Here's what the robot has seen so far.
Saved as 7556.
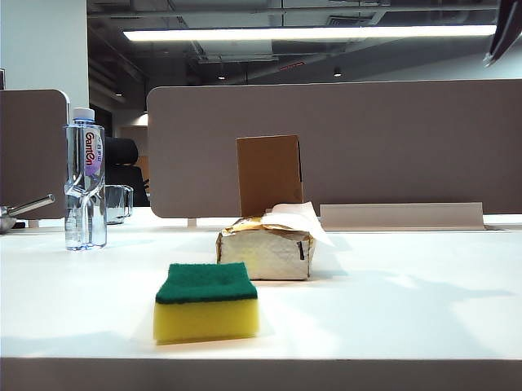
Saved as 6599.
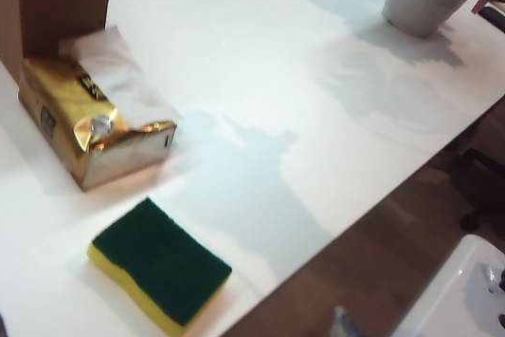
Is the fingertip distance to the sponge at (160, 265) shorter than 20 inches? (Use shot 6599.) yes
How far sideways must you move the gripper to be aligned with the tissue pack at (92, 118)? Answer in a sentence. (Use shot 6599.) My estimate is 4.0 inches left.
